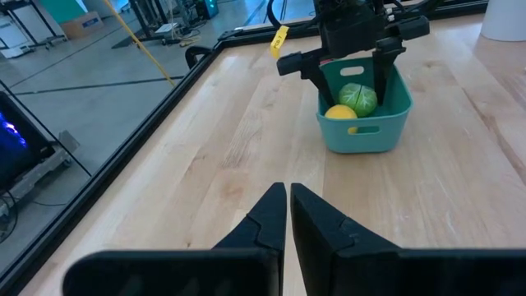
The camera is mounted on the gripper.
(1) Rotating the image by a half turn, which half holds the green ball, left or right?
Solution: left
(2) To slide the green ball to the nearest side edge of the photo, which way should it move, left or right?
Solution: right
